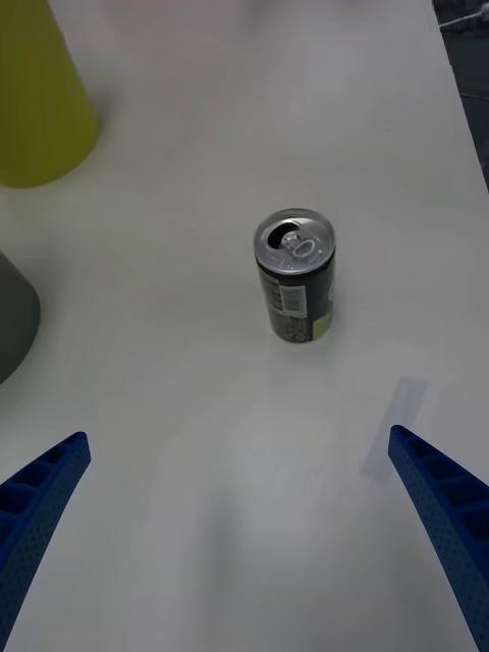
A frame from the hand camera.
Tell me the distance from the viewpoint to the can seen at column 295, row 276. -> 24.3 cm.
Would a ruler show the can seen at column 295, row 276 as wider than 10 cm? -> No.
